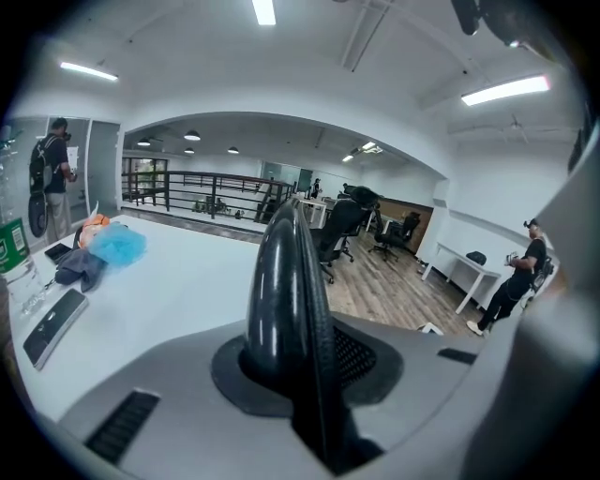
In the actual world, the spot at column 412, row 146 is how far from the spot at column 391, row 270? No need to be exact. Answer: about 2.5 meters
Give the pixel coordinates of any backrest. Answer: column 341, row 221
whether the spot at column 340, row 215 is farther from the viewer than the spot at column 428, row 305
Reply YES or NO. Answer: NO
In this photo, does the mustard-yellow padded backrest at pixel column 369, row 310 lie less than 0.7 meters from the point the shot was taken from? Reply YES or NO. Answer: The camera can't see the mustard-yellow padded backrest from here.
